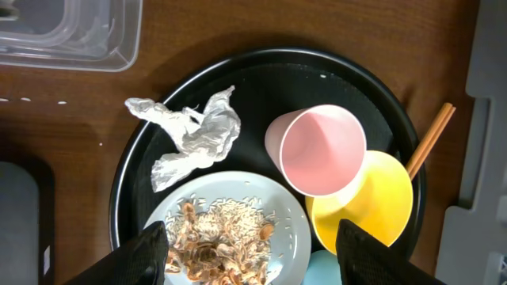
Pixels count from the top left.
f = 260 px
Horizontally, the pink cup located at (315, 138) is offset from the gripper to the right.
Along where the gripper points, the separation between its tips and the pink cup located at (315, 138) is 0.175 metres.
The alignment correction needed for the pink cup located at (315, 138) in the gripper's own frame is 0.065 metres right and 0.043 metres down.
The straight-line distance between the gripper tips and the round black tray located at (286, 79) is 0.217 metres.
